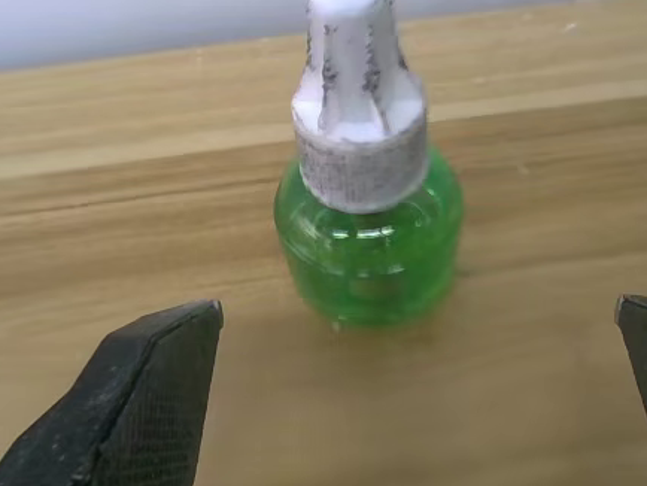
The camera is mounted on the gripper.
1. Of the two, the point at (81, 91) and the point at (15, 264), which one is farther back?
The point at (81, 91)
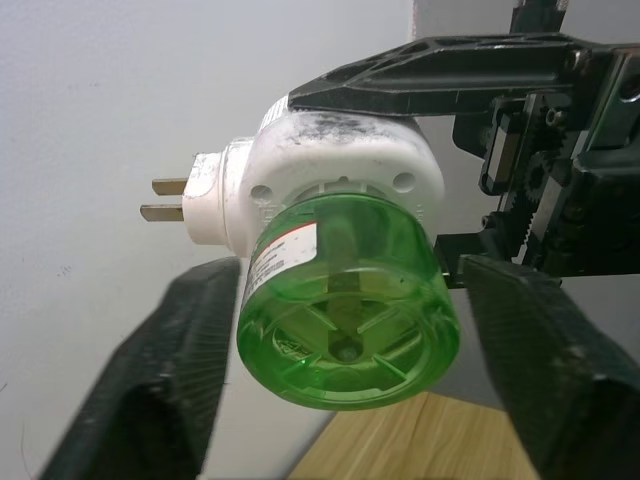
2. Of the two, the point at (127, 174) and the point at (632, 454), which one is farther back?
The point at (127, 174)
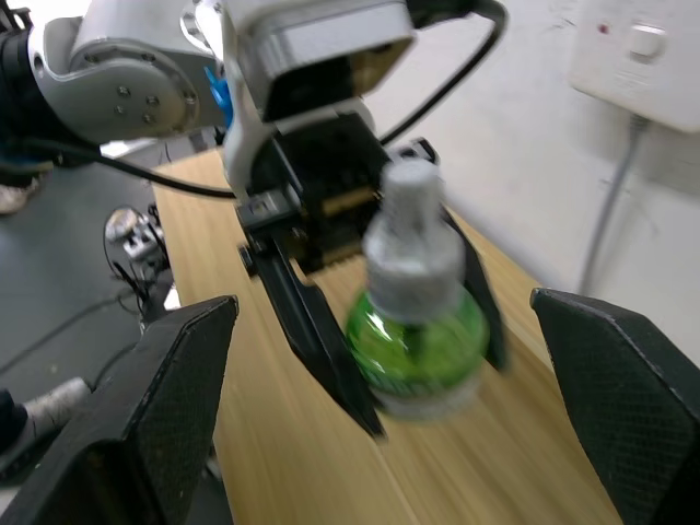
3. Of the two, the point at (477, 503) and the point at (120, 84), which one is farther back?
The point at (477, 503)
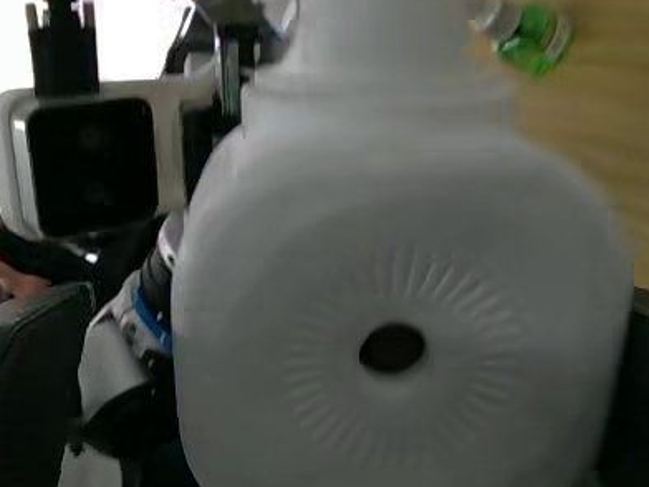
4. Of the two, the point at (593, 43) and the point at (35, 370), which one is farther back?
The point at (593, 43)
